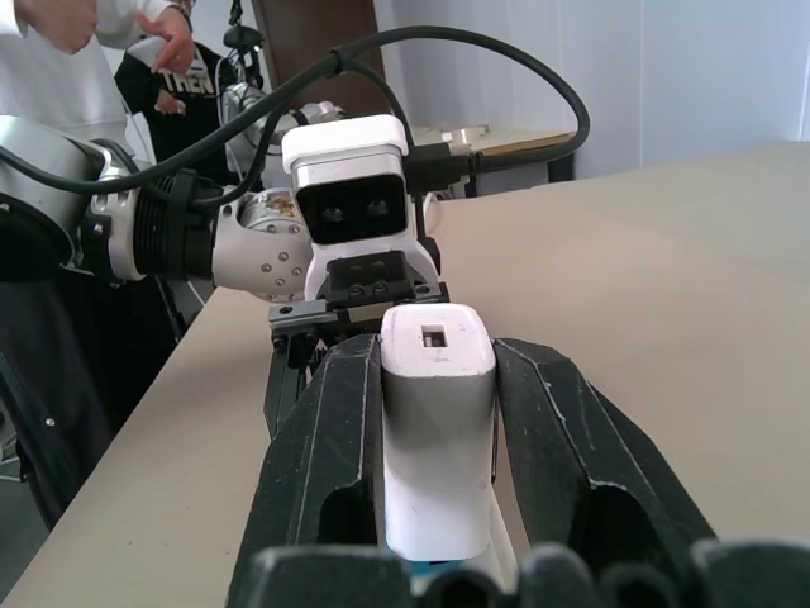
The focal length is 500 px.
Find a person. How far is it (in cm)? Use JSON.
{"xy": [76, 24], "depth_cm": 72.3}
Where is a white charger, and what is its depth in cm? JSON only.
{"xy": [437, 418], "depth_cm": 9.5}
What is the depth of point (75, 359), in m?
0.796
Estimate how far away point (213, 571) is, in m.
0.177
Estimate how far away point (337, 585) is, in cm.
4.8
